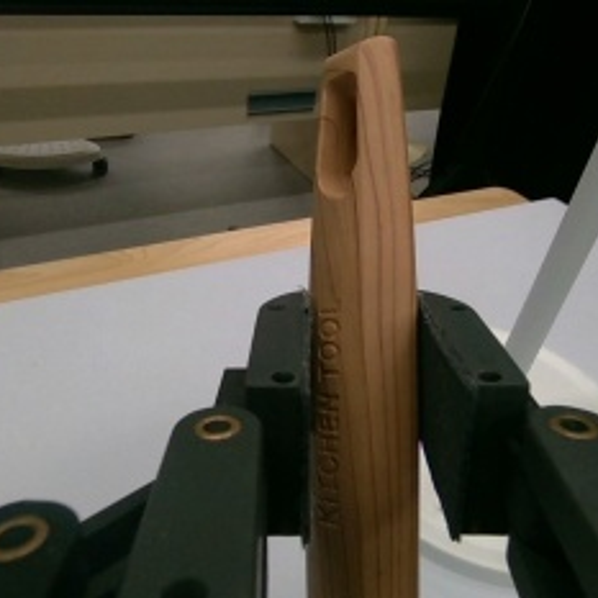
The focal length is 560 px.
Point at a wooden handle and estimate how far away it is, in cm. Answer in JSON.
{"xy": [365, 506], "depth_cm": 9.1}
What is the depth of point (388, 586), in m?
0.092
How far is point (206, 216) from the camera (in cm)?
171.8
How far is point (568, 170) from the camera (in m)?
1.400
